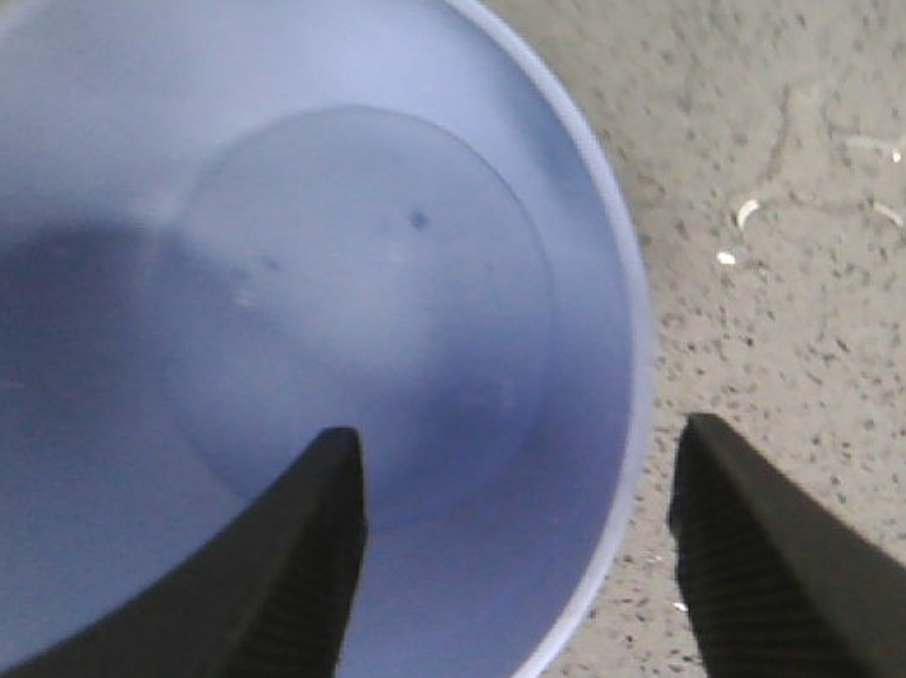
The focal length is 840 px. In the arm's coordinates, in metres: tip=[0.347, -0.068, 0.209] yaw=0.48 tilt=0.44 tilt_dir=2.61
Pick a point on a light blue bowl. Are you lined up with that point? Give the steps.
Light blue bowl: pixel (286, 194)
Spot straight below the gripper: (589, 415)
Offset right in the image ≈ -0.077 m
Offset up in the image ≈ 0.050 m
Image right, in the arm's axes = (cos(yaw), sin(yaw)) = (cos(0.48), sin(0.48)) = (0.887, 0.462)
Image up, in the arm's axes = (-sin(yaw), cos(yaw)) = (-0.462, 0.887)
Move = offset right * image right + offset up * image up = -0.077 * (0.887, 0.462) + 0.050 * (-0.462, 0.887) = (-0.091, 0.009) m
Target = tip + move = (0.347, -0.068) + (-0.091, 0.009) = (0.256, -0.059) m
Distance to move = sqrt((-0.091)^2 + 0.009^2) = 0.091 m
Lined up (within 0.02 m)? 0.091 >= 0.02, so no
